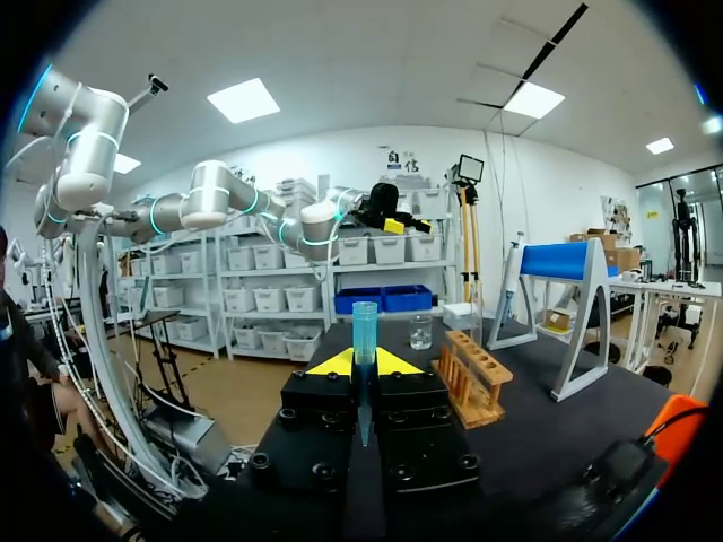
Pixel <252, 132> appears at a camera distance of eight feet.
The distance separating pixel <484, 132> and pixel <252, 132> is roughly ten feet.
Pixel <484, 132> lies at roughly eight feet from the camera.
